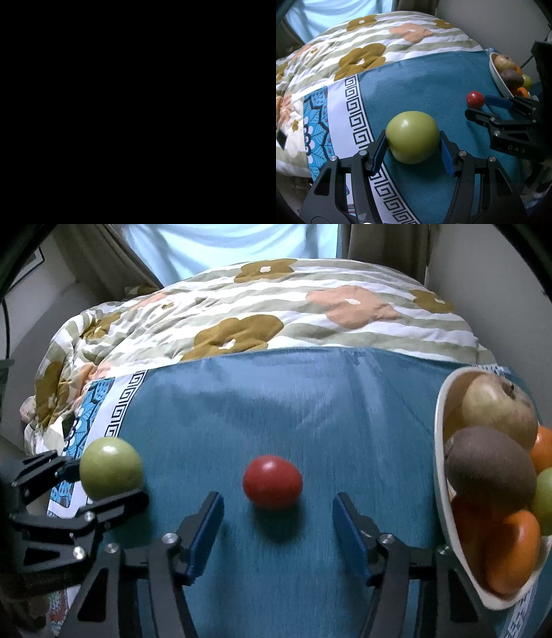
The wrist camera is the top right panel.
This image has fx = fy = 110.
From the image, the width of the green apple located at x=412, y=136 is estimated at five centimetres.
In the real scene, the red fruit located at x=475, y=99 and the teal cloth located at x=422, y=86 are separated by nine centimetres, point to point.
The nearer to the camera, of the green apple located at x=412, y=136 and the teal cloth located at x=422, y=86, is the green apple.
